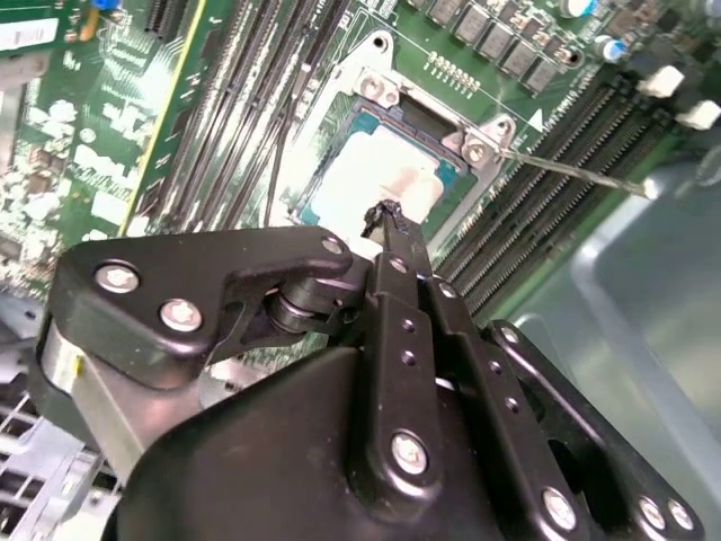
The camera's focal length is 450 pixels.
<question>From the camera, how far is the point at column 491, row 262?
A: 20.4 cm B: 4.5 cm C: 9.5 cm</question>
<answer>A</answer>
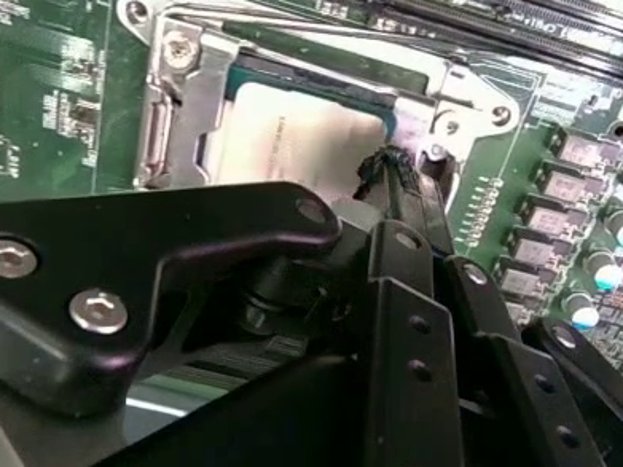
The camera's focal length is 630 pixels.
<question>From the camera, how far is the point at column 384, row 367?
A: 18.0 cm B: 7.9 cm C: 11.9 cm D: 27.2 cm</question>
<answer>B</answer>
